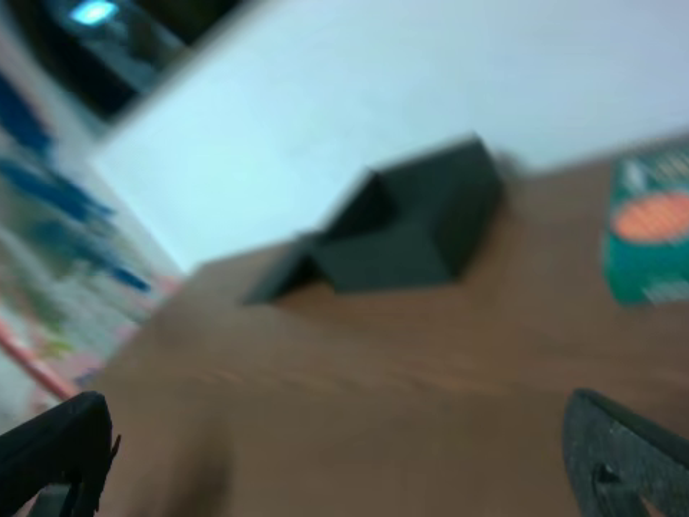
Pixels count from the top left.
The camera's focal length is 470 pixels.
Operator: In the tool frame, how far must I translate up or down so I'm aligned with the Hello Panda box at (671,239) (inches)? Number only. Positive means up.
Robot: -2.1
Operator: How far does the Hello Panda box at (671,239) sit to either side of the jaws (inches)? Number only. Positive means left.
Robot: -9.5
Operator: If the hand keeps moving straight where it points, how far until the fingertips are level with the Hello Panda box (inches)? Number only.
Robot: 9.2
